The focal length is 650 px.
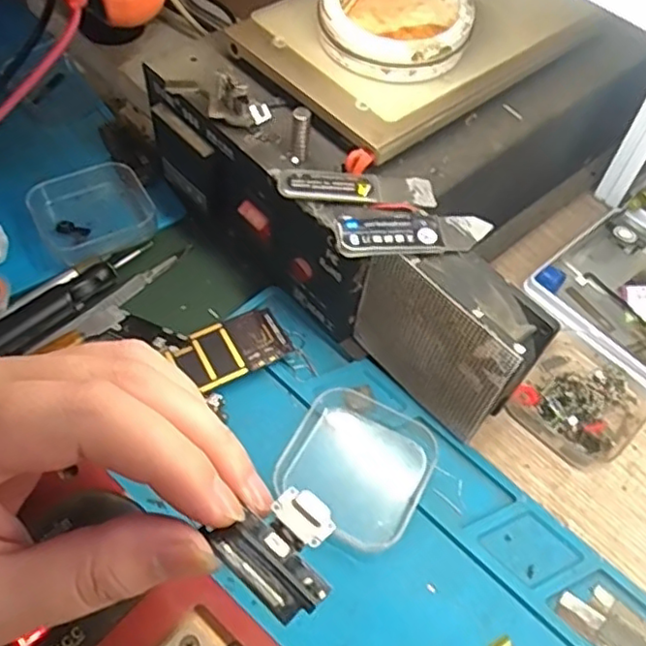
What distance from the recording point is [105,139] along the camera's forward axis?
0.421 meters

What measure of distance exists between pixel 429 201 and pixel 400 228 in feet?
0.090

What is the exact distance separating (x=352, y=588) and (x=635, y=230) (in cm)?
28.3

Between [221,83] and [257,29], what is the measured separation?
48 mm

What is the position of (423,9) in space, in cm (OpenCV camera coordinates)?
(4.8, -15.0, 31.0)

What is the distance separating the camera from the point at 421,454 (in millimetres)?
311

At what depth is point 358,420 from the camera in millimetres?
318

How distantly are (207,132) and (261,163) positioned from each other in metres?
0.038

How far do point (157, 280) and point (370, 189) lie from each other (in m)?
0.144

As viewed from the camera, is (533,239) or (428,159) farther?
(533,239)

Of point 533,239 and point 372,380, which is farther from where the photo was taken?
point 533,239

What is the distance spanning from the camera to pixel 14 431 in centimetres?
15.3

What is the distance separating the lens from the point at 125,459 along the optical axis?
159mm

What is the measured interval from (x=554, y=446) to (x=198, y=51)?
0.276 meters

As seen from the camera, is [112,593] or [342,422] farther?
[342,422]

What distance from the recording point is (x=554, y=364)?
354mm

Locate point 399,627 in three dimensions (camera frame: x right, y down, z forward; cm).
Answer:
(3.2, 12.7, 27.2)

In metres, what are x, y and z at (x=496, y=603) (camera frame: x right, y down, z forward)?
(0.074, 0.120, 0.279)

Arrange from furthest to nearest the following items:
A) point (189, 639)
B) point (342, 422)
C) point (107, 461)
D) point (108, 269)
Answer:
point (108, 269) → point (342, 422) → point (189, 639) → point (107, 461)

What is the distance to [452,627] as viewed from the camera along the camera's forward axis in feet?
0.900

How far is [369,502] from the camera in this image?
0.978ft

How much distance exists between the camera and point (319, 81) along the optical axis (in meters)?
0.310

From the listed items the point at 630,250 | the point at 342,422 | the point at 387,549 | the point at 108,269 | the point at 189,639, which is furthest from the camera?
the point at 630,250
